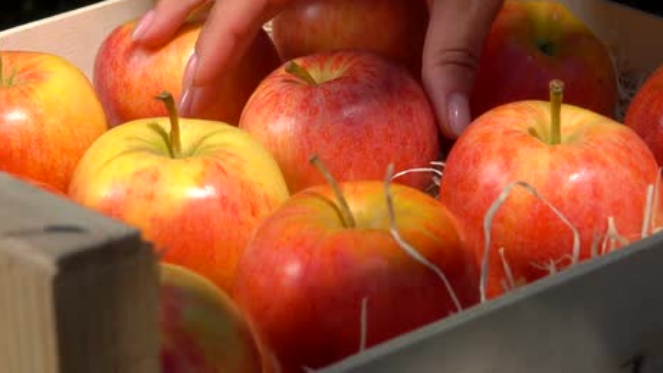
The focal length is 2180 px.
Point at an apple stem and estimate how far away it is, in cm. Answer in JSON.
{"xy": [337, 192], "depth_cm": 70.7}
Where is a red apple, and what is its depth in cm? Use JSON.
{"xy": [561, 180], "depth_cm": 73.7}
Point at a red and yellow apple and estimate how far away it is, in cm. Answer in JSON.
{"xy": [181, 187], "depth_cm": 73.5}
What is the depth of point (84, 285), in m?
0.546
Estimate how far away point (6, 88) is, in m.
0.813
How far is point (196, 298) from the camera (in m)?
0.655
